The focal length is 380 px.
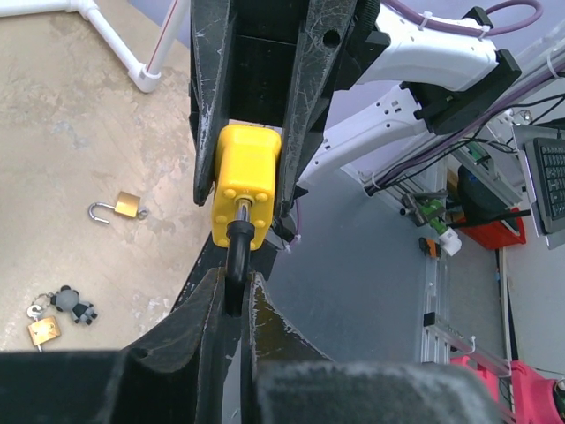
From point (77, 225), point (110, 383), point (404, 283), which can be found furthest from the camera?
point (404, 283)

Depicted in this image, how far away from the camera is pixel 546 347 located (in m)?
2.368

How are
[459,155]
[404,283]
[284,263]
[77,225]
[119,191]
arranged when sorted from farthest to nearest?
[459,155]
[404,283]
[284,263]
[119,191]
[77,225]

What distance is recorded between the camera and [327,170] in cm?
57.6

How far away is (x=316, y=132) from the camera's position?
0.703 ft

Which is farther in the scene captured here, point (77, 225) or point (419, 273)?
point (419, 273)

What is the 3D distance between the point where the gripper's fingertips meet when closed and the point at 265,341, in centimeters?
6.9

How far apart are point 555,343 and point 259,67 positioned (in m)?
2.826

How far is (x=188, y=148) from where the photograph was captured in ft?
2.237

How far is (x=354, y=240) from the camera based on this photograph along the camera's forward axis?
830 millimetres

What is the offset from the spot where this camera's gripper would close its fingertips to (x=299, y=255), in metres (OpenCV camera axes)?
(0.049, 0.057, 0.572)

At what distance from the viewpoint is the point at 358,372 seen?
0.108ft

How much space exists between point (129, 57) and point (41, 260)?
1.269ft

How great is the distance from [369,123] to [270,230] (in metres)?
0.272

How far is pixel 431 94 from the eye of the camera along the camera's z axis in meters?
0.483

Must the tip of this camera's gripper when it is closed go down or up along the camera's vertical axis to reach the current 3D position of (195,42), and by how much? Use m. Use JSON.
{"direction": "up", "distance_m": 0.101}

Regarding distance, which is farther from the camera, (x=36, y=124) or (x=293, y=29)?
(x=36, y=124)

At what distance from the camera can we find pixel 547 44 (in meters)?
0.662

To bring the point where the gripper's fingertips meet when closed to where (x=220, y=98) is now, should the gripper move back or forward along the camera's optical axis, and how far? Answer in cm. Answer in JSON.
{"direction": "forward", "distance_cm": 2.1}

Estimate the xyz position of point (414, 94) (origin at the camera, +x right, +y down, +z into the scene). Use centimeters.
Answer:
(17.0, -15.2, 50.5)

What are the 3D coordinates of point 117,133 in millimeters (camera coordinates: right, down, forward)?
(-272, -129, 609)

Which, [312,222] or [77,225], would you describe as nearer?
[77,225]

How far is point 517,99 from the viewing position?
686 millimetres

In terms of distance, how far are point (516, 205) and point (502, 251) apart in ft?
5.972

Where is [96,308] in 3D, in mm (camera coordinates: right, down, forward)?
(-244, 127, 480)

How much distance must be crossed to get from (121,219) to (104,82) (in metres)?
0.259

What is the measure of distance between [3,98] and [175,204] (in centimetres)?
29.2
